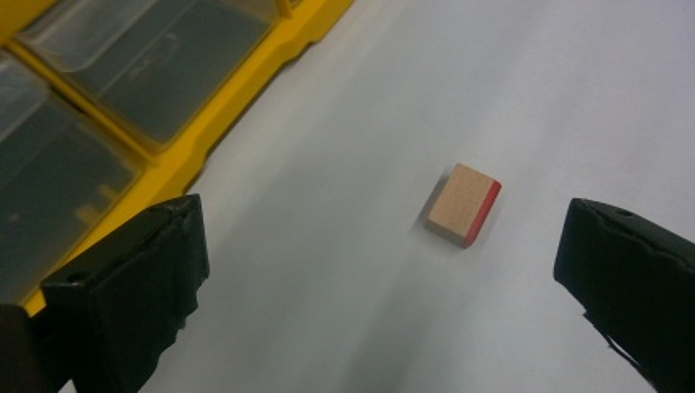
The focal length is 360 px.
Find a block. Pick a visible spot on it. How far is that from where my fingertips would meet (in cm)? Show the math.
Where the fingertips would meet: at (377, 220), depth ≈ 11.4 cm
Block: at (463, 203), depth ≈ 17.3 cm
Forward = object depth − fingertip depth = 17.3 − 11.4 = 5.9 cm
Right of the fingertips ≈ 4.7 cm
Down from the fingertips ≈ -0.4 cm
Straight-line distance = √(forward² + right² + down²) = √(5.9² + 4.7² + (-0.4)²) = 7.6 cm
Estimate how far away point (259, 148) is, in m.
0.22
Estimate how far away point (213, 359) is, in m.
0.17
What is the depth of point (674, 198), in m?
0.18
